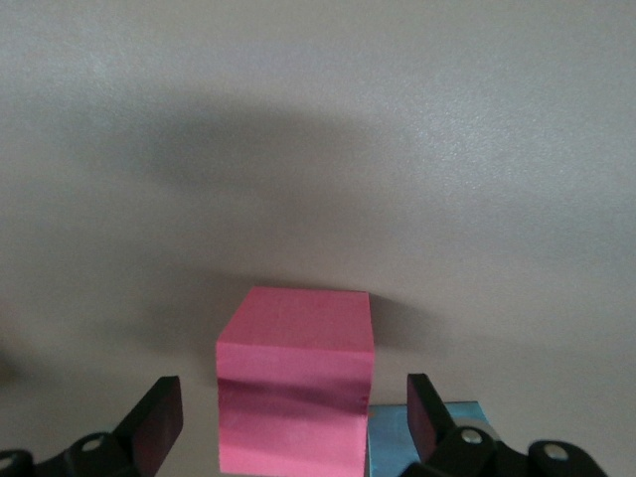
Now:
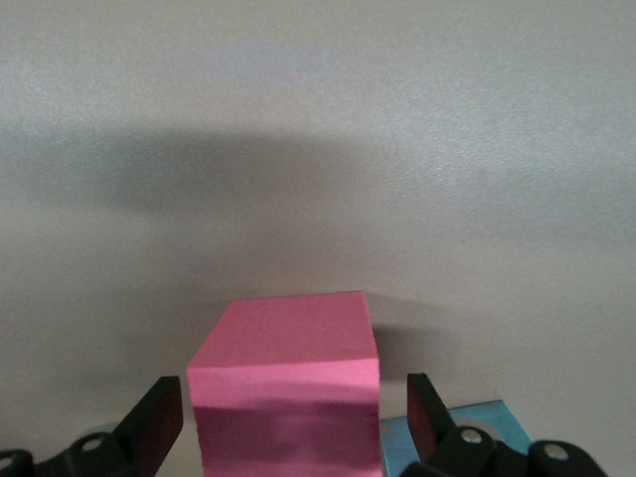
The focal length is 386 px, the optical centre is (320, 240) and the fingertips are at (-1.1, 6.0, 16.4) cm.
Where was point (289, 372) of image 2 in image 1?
[300, 355]
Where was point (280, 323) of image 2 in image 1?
[293, 310]
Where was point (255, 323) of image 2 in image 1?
[273, 309]
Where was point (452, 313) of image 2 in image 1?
[443, 321]
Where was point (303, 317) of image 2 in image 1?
[314, 309]
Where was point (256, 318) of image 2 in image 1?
[273, 305]
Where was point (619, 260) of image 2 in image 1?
[597, 293]
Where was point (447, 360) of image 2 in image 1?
[433, 360]
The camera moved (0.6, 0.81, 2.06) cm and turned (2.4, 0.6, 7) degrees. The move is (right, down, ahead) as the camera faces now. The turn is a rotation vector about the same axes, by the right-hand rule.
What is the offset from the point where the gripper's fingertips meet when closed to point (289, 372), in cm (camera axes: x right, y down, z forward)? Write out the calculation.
Same point in image 1: (300, 355)
Lens distortion: small
Corrected for the turn = (300, 355) rotated by (-2.4, -0.6, -7) degrees = (311, 375)
Disparity in x = 311 - 289 = 22 px
Pixels from centre = 311 - 320 = -9 px
Depth = (focal length * move right - pixels from centre * move ahead) / disparity = (386 * 0.6 - (-9) * 2.06) / 22 = (231.6 - (-18.54)) / 22 = 250.14 / 22 = 11.4 cm
Right of the camera = (x - centre x) * depth / focal length = (289 - 320) * 11.4 / 386 = -0.9 cm
Down from the camera = (y - centre y) * depth / focal length = (372 - 240) * 11.4 / 386 = 3.9 cm
Offset = (right, down, depth) - fingertips = (-0.9, 3.9, 11.4) - (-1.1, 6.0, 16.4) = (0.2, -2.1, -5.0) cm
Between the fingers? no
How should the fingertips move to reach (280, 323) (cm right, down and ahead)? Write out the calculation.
Same point in image 1: (293, 310)
Lens distortion: small
Corrected for the turn = (293, 310) rotated by (-2.4, -0.6, -7) degrees = (299, 330)
Disparity in x = 299 - 280 = 19 px
Pixels from centre = 299 - 320 = -21 px
Depth = (focal length * move right - pixels from centre * move ahead) / disparity = (386 * 0.6 - (-21) * 2.06) / 19 = (231.6 - (-43.26)) / 19 = 274.86 / 19 = 14.5 cm
Right of the camera = (x - centre x) * depth / focal length = (280 - 320) * 14.5 / 386 = -1.5 cm
Down from the camera = (y - centre y) * depth / focal length = (323 - 240) * 14.5 / 386 = 3.1 cm
Offset = (right, down, depth) - fingertips = (-1.5, 3.1, 14.5) - (-1.1, 6.0, 16.4) = (-0.4, -2.9, -1.9) cm
Between the fingers? no
